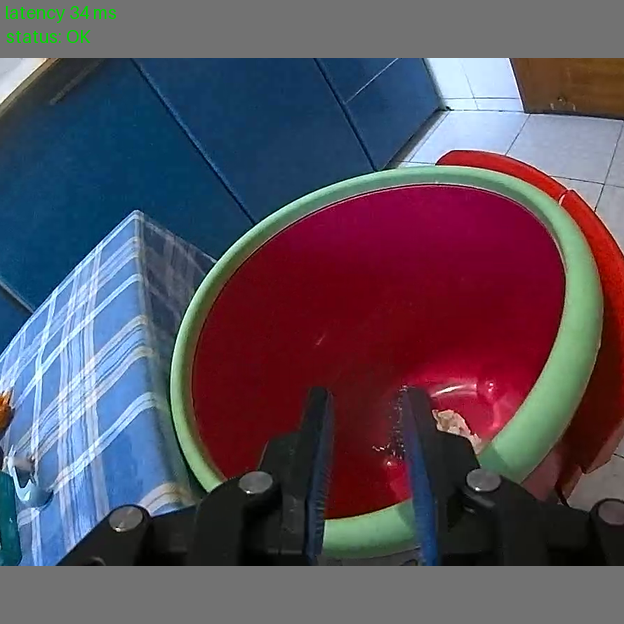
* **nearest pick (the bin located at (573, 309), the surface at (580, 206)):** bin located at (573, 309)
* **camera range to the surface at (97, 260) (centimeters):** 45
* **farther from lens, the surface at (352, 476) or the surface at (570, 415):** surface at (352, 476)
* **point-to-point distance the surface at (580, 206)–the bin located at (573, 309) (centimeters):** 13
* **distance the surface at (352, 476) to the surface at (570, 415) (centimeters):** 27
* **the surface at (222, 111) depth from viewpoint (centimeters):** 83
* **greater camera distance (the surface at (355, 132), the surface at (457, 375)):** surface at (355, 132)
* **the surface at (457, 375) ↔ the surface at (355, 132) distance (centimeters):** 86
